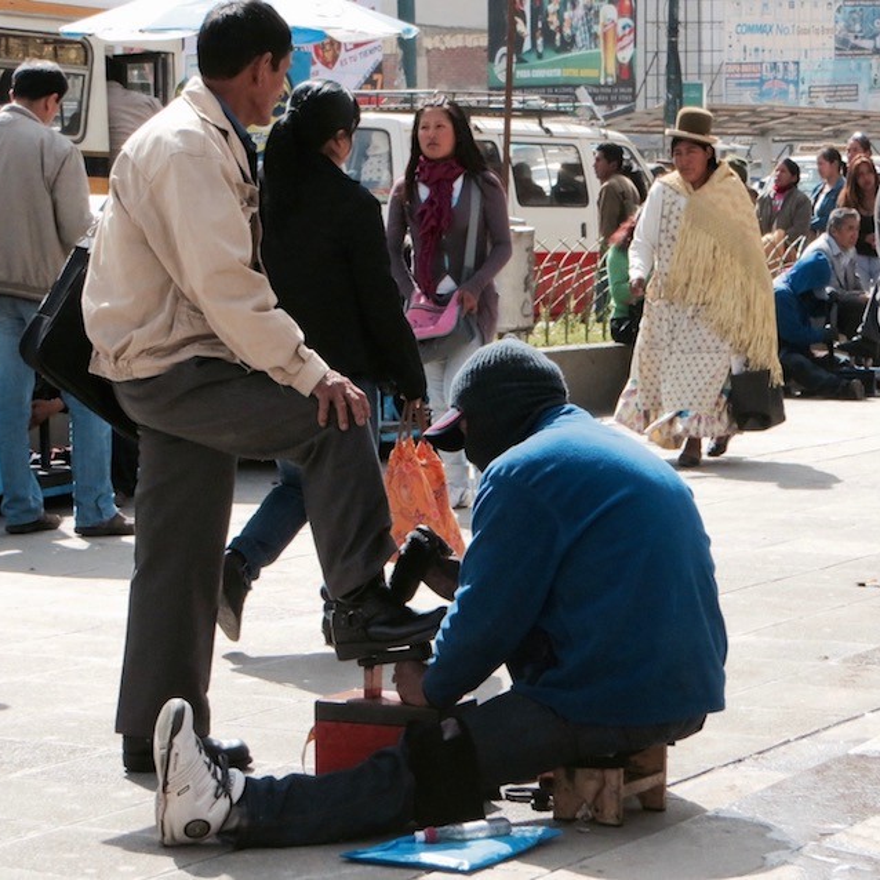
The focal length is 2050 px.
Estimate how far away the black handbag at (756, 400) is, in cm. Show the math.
Edge pixels: (756, 370), (756, 431)
Real size ≈ 32.4 cm
Apparent size = 431 − 370 = 61 px
Distance = focal length × real size ÷ apparent size = 2050 × 32.4 ÷ 61 = 1088.9 cm
